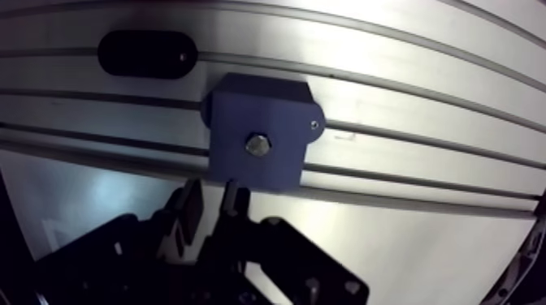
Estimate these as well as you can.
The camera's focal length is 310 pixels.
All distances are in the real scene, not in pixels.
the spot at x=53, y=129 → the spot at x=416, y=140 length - 0.42 metres
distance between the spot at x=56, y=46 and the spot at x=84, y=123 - 0.10 metres
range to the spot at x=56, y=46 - 0.26 metres
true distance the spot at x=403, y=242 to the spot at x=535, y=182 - 0.22 metres
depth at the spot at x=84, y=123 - 0.31 metres
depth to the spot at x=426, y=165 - 0.31 metres
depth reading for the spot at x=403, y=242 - 0.35 metres
